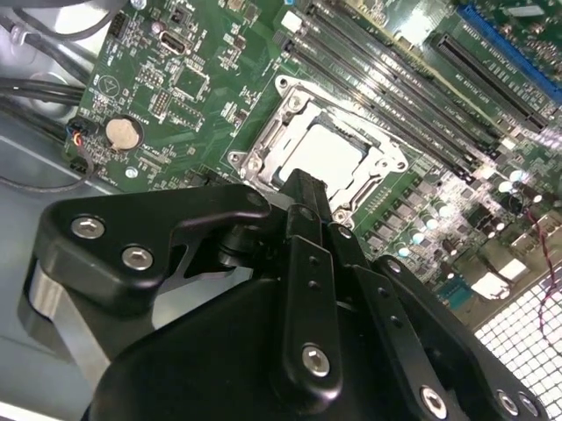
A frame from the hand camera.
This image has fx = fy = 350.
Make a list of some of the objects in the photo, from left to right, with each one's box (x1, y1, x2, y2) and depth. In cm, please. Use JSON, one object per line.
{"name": "black cable", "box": [0, 88, 81, 106], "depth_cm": 22.2}
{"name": "black cable", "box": [0, 77, 84, 96], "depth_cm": 21.9}
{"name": "black cable", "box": [0, 15, 90, 84], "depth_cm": 21.7}
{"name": "black cable", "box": [0, 145, 95, 194], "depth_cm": 20.8}
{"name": "black cable", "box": [0, 96, 67, 145], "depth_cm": 23.3}
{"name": "black cable", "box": [13, 0, 127, 41], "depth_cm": 20.4}
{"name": "green computer motherboard", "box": [78, 0, 562, 308], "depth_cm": 21.8}
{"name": "dark red wire", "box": [527, 209, 562, 357], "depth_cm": 21.1}

